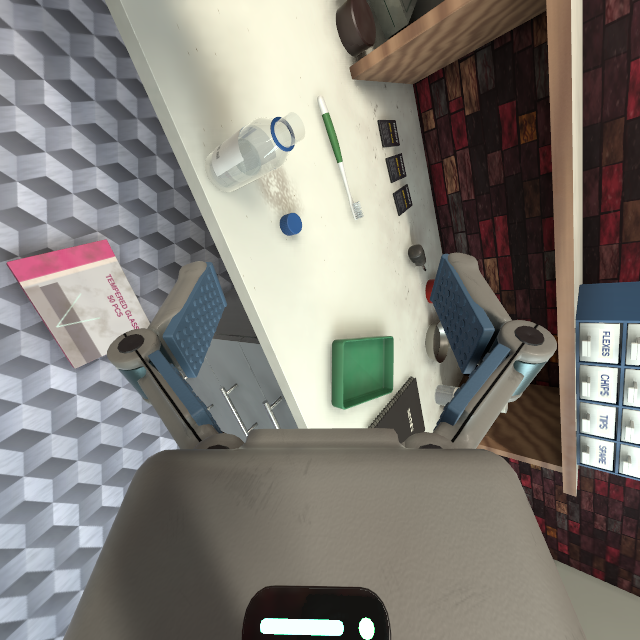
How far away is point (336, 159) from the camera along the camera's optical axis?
1.576 ft

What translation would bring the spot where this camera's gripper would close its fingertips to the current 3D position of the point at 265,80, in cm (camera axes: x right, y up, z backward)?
(-7.2, 28.7, -24.5)

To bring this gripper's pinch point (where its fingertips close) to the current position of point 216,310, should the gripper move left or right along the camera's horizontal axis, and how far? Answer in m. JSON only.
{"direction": "left", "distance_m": 0.048}

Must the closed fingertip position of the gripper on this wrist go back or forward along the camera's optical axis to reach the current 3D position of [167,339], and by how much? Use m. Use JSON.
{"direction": "back", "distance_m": 0.037}

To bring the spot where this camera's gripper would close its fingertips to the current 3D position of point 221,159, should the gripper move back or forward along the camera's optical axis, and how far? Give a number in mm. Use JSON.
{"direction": "forward", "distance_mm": 163}

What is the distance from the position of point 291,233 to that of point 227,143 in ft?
0.439

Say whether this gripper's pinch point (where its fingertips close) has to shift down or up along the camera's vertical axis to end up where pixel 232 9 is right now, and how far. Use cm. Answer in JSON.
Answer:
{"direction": "up", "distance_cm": 34.1}

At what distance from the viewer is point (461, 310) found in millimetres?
107

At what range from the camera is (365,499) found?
1.93 inches

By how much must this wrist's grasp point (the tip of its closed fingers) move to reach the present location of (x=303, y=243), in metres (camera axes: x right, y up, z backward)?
(-0.027, 0.093, -0.299)

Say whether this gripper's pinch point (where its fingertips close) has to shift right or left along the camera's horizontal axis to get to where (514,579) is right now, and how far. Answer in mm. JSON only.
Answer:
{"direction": "right", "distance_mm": 24}

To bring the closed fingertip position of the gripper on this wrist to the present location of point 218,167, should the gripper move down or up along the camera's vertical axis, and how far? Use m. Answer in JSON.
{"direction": "up", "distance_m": 0.138}

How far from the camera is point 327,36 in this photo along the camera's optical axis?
466 mm

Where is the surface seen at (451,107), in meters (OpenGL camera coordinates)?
(0.291, 0.470, -0.661)

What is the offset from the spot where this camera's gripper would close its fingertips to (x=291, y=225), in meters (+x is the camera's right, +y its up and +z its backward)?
(-0.040, 0.107, -0.260)

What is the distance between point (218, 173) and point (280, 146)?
0.085 meters

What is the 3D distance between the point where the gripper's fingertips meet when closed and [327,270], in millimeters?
343

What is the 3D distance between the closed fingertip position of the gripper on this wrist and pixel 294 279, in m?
0.292

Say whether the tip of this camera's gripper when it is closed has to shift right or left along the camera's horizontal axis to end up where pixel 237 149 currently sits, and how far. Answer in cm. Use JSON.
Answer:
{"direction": "left", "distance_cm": 8.0}
